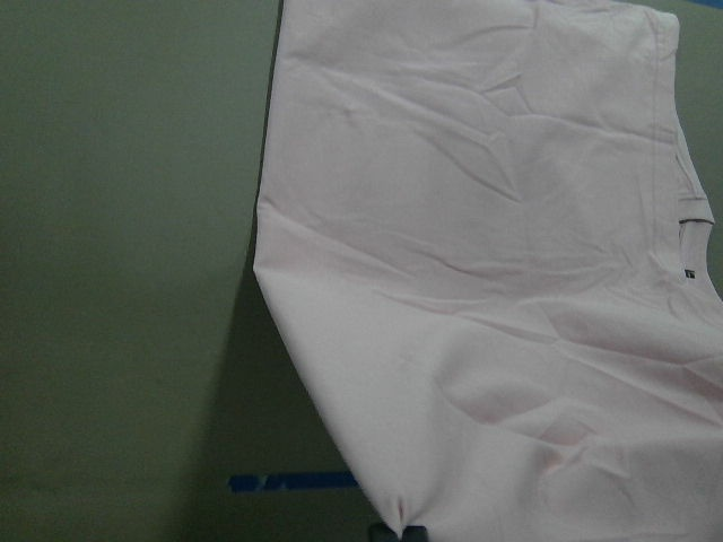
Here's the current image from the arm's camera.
Give me the depth of pixel (208, 338).

33.2 centimetres

I want the one farther from the camera, pixel (472, 202) or pixel (31, 342).

pixel (472, 202)

From where this photo was taken, how far away is pixel (445, 164)?

38.3 centimetres

